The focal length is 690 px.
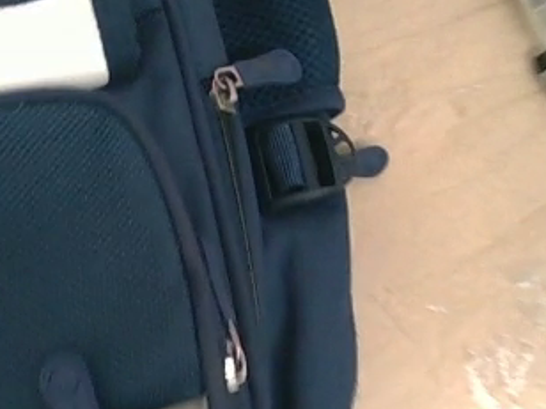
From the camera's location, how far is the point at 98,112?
0.204 metres

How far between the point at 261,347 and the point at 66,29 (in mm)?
115

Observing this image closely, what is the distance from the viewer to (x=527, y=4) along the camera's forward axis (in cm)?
33.5

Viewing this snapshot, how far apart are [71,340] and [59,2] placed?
10.7 centimetres

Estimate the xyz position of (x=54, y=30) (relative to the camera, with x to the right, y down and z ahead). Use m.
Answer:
(-0.069, -0.054, 0.214)

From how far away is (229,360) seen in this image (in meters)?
0.183

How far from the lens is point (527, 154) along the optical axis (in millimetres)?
325

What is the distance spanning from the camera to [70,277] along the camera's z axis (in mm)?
191

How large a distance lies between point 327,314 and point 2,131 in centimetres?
12.3

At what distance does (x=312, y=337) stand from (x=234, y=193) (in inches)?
2.19

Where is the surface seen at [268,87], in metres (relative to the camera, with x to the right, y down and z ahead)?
(-0.002, -0.042, 0.257)

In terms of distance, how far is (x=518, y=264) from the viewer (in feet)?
1.029

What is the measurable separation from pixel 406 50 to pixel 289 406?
0.574 feet

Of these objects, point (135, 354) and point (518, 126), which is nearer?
point (135, 354)

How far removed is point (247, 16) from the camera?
26.5cm

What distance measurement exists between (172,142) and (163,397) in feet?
0.267

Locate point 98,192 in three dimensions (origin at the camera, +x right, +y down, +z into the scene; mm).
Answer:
(-51, -4, 198)

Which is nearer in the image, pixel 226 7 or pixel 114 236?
pixel 114 236

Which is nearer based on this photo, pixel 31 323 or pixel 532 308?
pixel 31 323

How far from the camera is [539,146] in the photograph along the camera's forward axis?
32.7 cm

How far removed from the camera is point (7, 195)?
195mm
